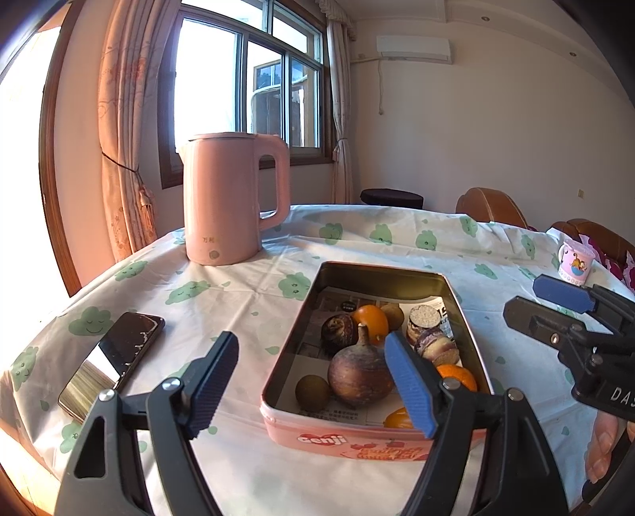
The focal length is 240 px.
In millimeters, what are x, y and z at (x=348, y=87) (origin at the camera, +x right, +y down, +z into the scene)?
(376, -1838, 1891)

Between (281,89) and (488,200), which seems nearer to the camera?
(488,200)

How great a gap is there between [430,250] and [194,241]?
416 millimetres

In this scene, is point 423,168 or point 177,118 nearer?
point 177,118

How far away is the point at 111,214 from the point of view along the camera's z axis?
2.113 ft

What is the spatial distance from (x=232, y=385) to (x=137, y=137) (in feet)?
2.992

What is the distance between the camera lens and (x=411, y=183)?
229.5 cm

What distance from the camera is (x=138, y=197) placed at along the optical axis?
0.696 metres

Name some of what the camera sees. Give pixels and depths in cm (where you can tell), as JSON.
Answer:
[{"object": "small brown round fruit", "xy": [313, 391], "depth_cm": 15.4}, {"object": "small pink cartoon mug", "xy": [576, 262]}, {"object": "black smartphone", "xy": [115, 361], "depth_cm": 17.2}, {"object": "stem", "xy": [362, 335], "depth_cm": 16.4}, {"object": "pink rectangular metal tin", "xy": [337, 436], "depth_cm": 11.0}, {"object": "pink electric kettle", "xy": [226, 206], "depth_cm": 35.2}]

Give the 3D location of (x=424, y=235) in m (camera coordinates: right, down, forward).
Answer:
(0.223, -0.071, 0.435)

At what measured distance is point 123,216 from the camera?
2.197ft

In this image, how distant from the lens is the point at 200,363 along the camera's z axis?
81mm

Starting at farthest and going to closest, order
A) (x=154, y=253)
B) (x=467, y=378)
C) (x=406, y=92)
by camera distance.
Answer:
1. (x=406, y=92)
2. (x=154, y=253)
3. (x=467, y=378)

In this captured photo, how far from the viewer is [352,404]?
0.154 meters

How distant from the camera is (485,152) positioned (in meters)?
1.757

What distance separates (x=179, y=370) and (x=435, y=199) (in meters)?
2.647

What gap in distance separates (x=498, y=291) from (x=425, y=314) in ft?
0.661

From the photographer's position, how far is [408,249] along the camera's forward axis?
414mm
